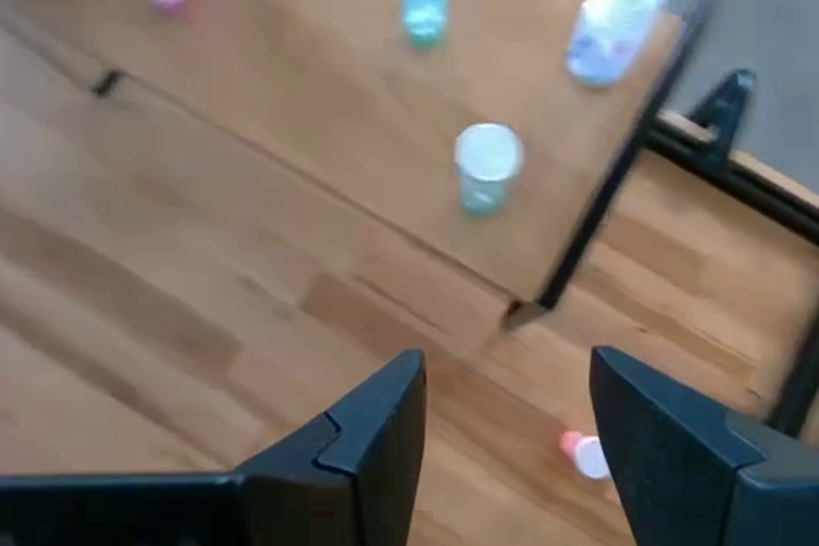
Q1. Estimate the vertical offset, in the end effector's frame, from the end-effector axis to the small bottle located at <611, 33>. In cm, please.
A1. up by 8.3

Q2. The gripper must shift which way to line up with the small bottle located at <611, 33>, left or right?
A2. right

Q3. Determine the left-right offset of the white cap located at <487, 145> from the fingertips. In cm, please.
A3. left by 0.2

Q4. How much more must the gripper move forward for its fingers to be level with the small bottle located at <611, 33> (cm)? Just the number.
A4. 17.6

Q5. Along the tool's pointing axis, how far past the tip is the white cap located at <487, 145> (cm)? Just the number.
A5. 12.9

